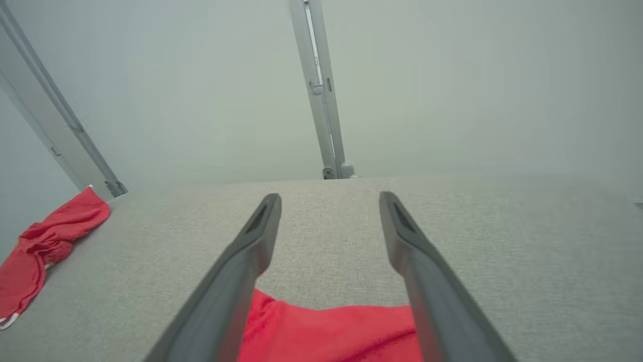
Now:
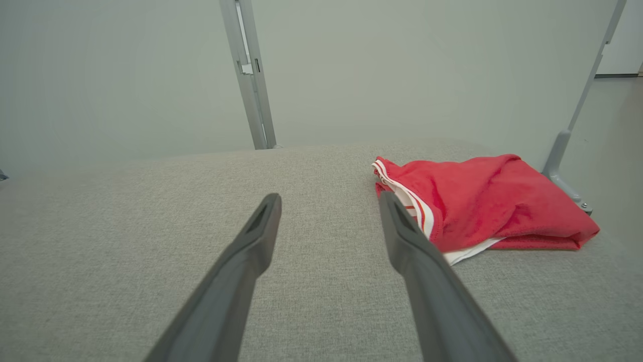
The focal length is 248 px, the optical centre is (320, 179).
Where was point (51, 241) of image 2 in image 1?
[148, 282]
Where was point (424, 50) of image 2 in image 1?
[526, 57]
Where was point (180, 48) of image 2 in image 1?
[256, 73]
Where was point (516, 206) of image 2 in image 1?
out of view
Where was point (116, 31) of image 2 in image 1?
[201, 62]
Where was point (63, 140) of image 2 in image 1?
[161, 155]
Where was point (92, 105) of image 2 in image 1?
[183, 126]
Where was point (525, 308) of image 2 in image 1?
out of view
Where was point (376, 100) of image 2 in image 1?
[460, 116]
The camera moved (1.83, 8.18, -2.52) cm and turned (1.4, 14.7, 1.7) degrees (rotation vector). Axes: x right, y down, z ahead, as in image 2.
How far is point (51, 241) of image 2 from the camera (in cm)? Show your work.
In image 1: (148, 282)
Lens distortion: too large to triangulate
Estimated depth ≈ 28.4 cm
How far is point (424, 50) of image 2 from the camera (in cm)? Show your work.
In image 1: (526, 57)
Lens distortion: too large to triangulate
Estimated depth ≈ 67.3 cm
